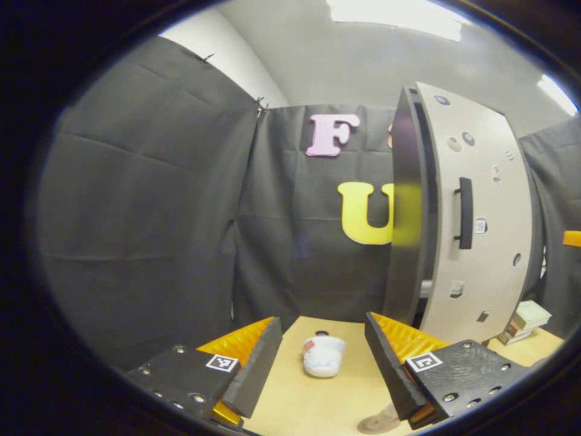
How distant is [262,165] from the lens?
1043mm

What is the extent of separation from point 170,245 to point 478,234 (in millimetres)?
967

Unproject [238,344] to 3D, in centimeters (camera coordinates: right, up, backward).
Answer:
(-3.9, -9.4, -10.1)

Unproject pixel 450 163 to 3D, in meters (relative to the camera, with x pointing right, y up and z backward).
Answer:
(0.330, 0.135, -0.289)

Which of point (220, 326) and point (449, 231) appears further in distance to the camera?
point (220, 326)

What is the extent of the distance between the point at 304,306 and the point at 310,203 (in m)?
0.612

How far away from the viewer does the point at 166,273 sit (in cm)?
63.5

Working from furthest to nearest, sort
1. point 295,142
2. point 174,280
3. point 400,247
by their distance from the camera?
point 295,142, point 174,280, point 400,247

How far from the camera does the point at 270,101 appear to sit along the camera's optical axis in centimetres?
189.0

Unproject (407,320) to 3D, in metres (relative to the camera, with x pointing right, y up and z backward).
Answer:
(0.257, -0.272, -0.325)

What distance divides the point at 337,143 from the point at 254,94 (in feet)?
4.297

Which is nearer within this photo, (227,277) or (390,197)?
(390,197)

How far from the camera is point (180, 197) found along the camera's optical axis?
72.2 cm

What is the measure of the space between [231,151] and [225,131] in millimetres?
140

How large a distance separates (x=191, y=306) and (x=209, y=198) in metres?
0.571

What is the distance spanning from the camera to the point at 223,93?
846 mm

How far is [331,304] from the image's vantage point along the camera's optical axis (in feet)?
2.847

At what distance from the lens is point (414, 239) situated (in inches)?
15.27

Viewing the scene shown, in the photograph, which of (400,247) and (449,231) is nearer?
(449,231)

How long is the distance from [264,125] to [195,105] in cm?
50.9

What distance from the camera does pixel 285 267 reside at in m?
0.963

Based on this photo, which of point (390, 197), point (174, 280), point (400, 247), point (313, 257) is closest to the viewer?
point (400, 247)

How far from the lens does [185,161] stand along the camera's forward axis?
72.9 centimetres
